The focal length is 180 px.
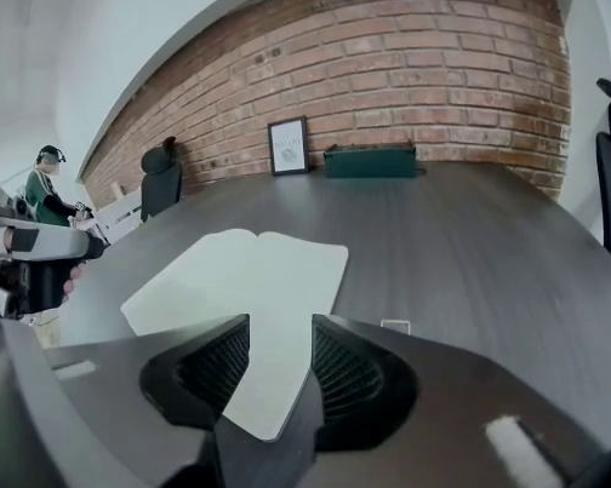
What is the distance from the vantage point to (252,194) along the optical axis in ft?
1.698

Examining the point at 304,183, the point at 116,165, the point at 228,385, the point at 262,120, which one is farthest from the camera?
the point at 116,165

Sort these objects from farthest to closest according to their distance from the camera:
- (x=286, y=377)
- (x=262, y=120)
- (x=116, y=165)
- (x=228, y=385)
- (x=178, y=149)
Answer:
(x=116, y=165) > (x=178, y=149) > (x=262, y=120) > (x=286, y=377) > (x=228, y=385)

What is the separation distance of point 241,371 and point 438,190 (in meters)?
0.449

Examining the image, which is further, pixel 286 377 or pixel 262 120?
pixel 262 120

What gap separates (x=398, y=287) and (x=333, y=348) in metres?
0.131

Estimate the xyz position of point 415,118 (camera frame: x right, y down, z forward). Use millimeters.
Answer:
(349, -373, 450)

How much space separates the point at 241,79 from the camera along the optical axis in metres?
0.504

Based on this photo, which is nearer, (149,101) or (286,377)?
(286,377)

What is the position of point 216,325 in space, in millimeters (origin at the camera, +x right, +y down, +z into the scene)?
(-42, 40, 79)

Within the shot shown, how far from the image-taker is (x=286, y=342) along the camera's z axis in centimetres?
14.8

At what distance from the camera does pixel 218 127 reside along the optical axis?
0.654m

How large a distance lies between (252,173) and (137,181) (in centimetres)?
125.9

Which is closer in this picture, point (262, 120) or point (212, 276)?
point (212, 276)

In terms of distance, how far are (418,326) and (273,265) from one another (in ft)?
0.564

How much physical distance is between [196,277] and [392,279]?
255 millimetres

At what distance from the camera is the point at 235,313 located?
0.181m

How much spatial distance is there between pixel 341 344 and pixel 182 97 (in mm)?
1088

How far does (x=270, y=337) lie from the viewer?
0.501 feet

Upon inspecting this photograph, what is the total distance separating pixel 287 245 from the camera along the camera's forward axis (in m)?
0.258

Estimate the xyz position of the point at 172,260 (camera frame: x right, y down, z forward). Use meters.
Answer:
(-0.246, 0.036, 0.288)

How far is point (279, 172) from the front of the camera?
0.644m

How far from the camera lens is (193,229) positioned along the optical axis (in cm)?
38.8
